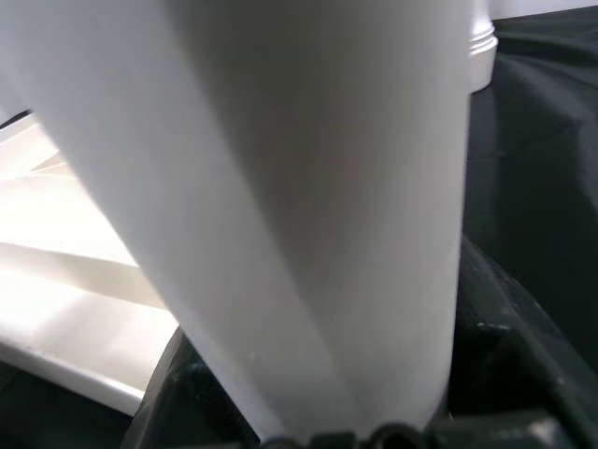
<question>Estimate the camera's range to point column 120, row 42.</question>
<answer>~4.1cm</answer>
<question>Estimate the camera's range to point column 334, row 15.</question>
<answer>~4.0cm</answer>
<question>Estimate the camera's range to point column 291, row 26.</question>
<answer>~3.9cm</answer>
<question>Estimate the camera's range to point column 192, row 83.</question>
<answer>~4.2cm</answer>
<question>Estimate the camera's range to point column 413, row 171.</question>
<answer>~5.3cm</answer>
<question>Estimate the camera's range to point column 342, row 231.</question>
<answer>~5.2cm</answer>
